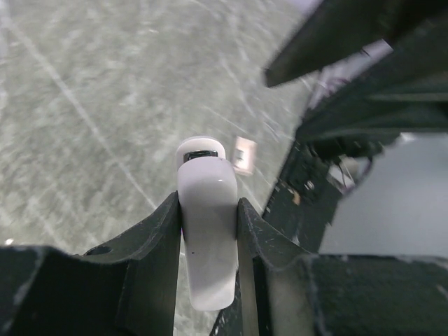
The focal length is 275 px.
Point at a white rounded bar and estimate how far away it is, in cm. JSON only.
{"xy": [206, 232], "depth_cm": 13.4}
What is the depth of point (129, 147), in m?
0.354
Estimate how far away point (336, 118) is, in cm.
12.3
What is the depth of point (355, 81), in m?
0.114
